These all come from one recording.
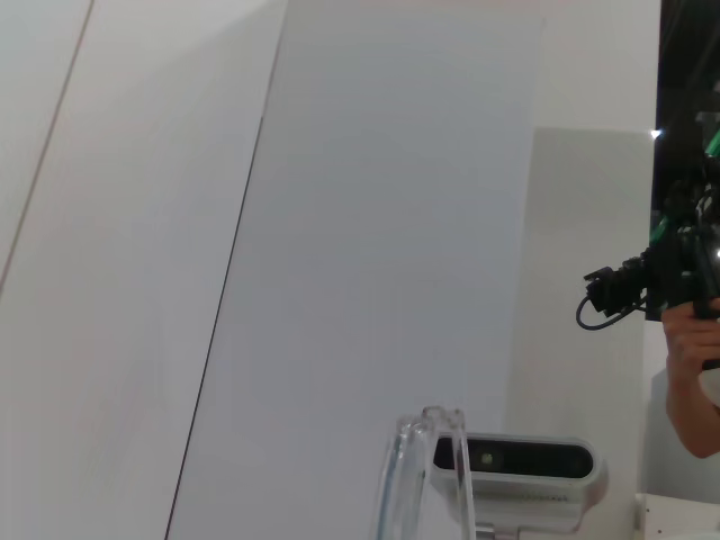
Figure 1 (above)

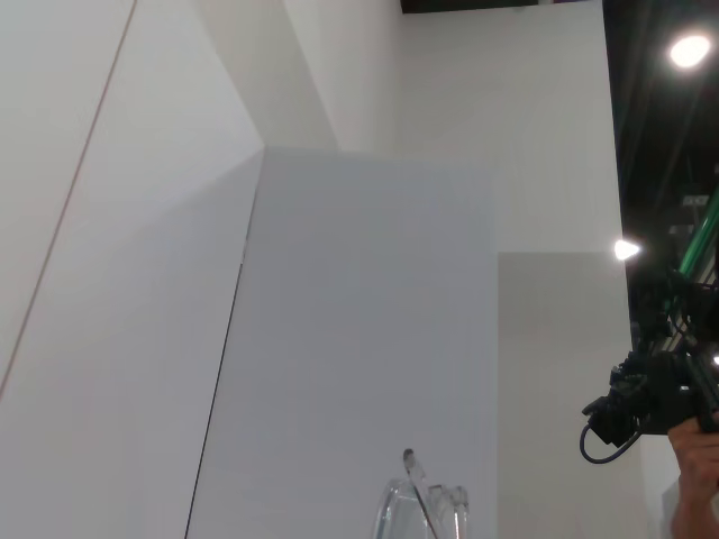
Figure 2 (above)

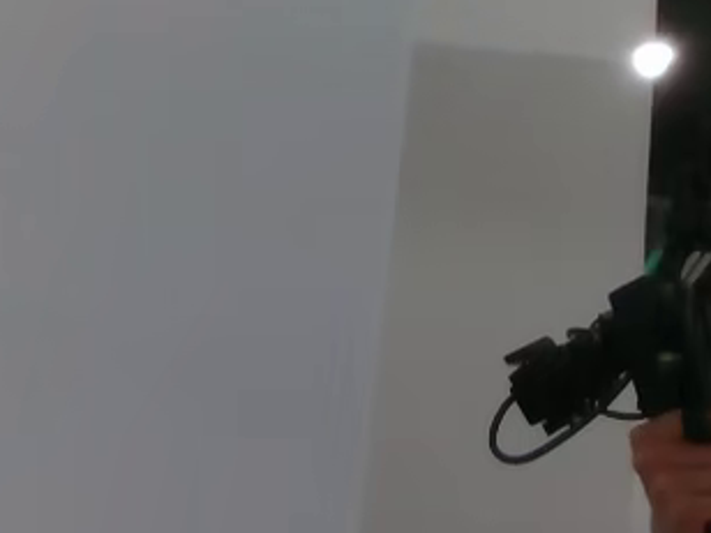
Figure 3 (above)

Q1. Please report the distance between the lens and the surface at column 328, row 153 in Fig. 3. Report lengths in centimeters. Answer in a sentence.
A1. The estimated depth of the surface at column 328, row 153 in Fig. 3 from the camera is 93.8 centimeters.

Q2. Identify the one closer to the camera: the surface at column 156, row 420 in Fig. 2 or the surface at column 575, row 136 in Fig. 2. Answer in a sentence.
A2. Between the surface at column 575, row 136 in Fig. 2 and the surface at column 156, row 420 in Fig. 2, the nearer to the camera turns out to be the surface at column 156, row 420 in Fig. 2.

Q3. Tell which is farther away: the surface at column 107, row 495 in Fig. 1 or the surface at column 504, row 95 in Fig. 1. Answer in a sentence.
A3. Measured from the camera, the farther of the surface at column 107, row 495 in Fig. 1 and the surface at column 504, row 95 in Fig. 1 is the surface at column 504, row 95 in Fig. 1.

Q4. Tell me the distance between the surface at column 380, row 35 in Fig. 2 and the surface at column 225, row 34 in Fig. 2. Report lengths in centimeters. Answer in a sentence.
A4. Measured in 3D, the distance from the surface at column 380, row 35 in Fig. 2 to the surface at column 225, row 34 in Fig. 2 is 130.0 centimeters.

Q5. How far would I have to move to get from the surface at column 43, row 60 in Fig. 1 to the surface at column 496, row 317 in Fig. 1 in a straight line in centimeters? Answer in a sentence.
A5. The segment joining the surface at column 43, row 60 in Fig. 1 and the surface at column 496, row 317 in Fig. 1 has a length of 57.8 centimeters.

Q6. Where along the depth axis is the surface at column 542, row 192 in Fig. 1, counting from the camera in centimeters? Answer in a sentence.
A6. The image puts the surface at column 542, row 192 in Fig. 1 at a depth of 200.5 centimeters.

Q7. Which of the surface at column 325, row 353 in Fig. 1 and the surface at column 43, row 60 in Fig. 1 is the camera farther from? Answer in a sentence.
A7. Of the surface at column 325, row 353 in Fig. 1 and the surface at column 43, row 60 in Fig. 1, the camera is farther from the surface at column 325, row 353 in Fig. 1.

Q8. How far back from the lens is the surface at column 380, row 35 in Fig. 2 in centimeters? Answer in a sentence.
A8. The surface at column 380, row 35 in Fig. 2 sits 225.0 centimeters from the camera.

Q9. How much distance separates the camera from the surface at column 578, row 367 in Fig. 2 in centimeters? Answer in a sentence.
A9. Looking through the camera, the surface at column 578, row 367 in Fig. 2 is about 194.0 centimeters away.

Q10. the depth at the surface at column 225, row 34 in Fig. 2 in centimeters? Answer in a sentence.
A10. In camera coordinates, the surface at column 225, row 34 in Fig. 2 has a depth of 105.2 centimeters.

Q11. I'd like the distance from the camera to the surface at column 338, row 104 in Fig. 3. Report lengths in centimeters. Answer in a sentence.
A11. From the lens, the surface at column 338, row 104 in Fig. 3 is about 95.2 centimeters away.

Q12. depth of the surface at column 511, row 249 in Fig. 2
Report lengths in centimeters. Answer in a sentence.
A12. The camera sees the surface at column 511, row 249 in Fig. 2 at a depth of 216.0 centimeters.

